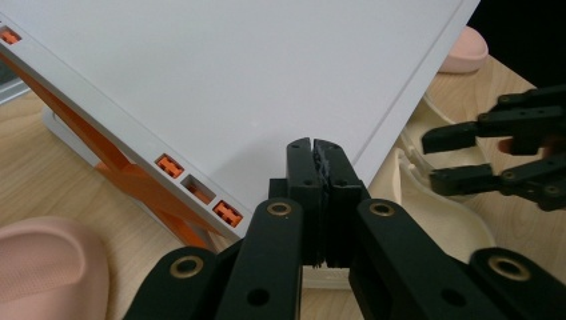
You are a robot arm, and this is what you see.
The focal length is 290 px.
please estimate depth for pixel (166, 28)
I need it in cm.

It's about 12.9 centimeters away.

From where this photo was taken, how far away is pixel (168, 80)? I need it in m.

It's roughly 0.118 meters from the lens.

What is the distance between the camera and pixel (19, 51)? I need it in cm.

I'd say 10.8 centimeters.

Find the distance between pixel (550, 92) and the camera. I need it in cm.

Estimated at 20.2 centimeters.

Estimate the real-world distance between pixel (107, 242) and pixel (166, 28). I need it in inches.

Best guess: 7.6 inches.

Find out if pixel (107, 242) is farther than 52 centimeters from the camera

nope

